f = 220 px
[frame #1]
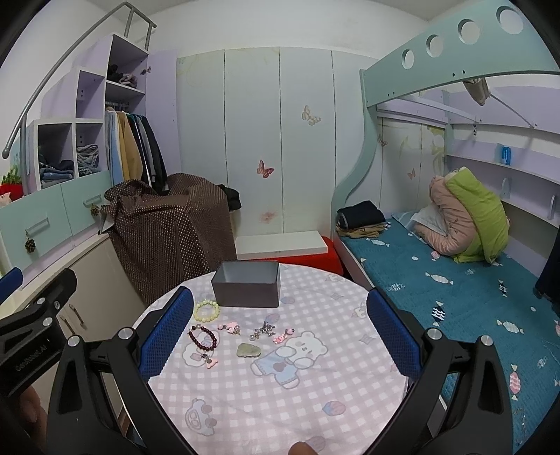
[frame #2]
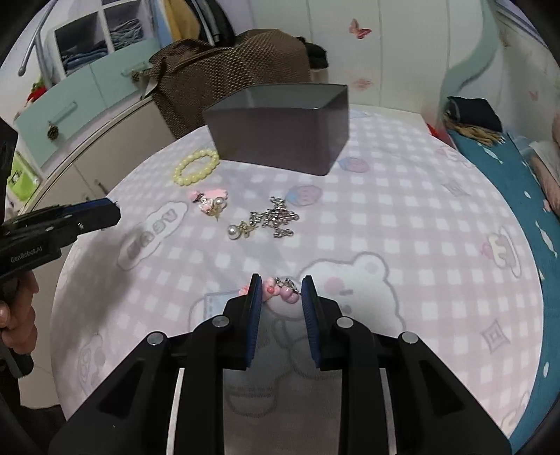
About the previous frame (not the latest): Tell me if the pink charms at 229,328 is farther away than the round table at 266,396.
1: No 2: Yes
2
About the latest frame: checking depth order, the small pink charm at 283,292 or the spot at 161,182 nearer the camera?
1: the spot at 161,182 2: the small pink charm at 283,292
2
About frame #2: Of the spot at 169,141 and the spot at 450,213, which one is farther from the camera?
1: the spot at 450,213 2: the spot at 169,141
2
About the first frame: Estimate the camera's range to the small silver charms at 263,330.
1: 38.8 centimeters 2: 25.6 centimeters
1
